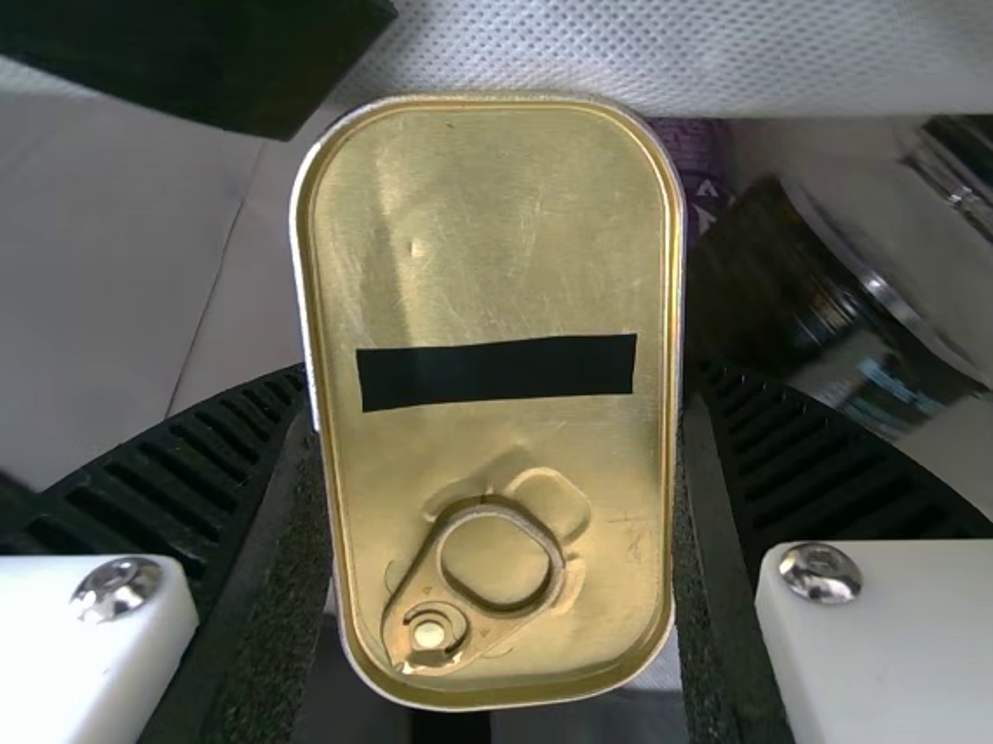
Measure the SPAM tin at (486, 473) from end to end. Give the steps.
Physical size ~ 9.5 cm
Edges: (486, 96), (486, 710)
Size in pixels = 710 - 96 = 614 px
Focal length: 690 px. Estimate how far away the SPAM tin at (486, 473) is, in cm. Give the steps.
Distance from the camera = focal length * physical size / size in pixels = 690 * 9.5 / 614 = 10.7 cm
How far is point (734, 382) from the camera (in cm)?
10.8
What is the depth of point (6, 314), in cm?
30.9
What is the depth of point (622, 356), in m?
0.10
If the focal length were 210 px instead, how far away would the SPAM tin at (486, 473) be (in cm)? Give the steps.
Distance from the camera = focal length * physical size / size in pixels = 210 * 9.5 / 614 = 3.2 cm
